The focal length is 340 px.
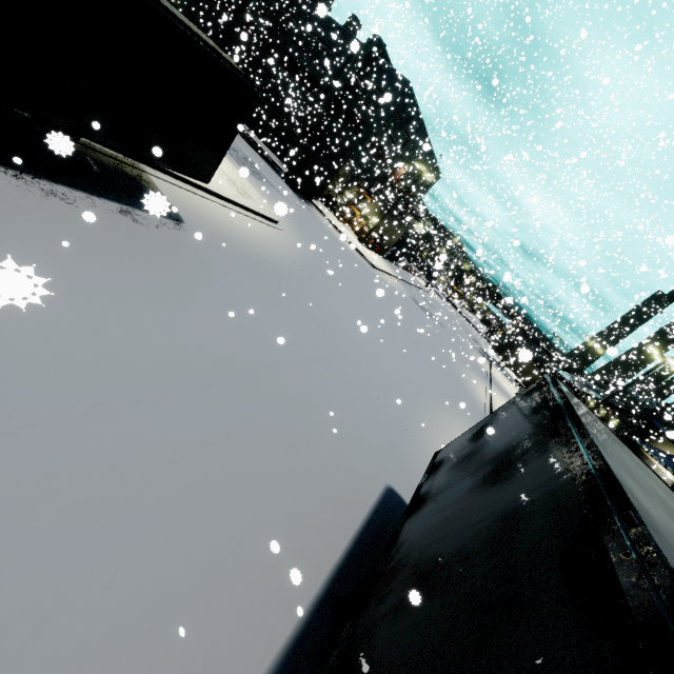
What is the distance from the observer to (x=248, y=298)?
9625mm

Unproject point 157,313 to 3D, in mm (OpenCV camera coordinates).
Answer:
(-3461, -457, 6496)

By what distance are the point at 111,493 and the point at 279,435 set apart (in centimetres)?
302

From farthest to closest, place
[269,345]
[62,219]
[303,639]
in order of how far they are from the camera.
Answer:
[269,345] > [62,219] > [303,639]

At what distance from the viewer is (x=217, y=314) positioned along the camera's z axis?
793 cm

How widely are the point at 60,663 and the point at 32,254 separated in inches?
216

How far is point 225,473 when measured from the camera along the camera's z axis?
5.03m

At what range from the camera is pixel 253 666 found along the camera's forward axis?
358 cm

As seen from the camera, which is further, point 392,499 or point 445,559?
point 392,499

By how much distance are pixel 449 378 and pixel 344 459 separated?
50.4 feet

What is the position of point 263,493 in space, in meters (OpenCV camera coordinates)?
(-1.14, 2.44, 5.25)

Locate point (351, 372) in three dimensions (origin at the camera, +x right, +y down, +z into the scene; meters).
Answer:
(0.47, 1.15, 11.03)

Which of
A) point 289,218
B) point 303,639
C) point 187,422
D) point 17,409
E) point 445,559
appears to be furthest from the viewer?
point 289,218

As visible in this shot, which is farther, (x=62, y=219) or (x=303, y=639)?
(x=62, y=219)

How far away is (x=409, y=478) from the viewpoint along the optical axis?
28.7 feet

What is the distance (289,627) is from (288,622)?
0.04m

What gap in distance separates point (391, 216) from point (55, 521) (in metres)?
45.7

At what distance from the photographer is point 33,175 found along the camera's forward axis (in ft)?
22.4

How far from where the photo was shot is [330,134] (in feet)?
127

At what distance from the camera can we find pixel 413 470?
9234 millimetres

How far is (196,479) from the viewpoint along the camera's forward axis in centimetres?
463

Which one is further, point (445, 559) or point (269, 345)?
point (269, 345)

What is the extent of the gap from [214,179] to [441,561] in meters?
16.2
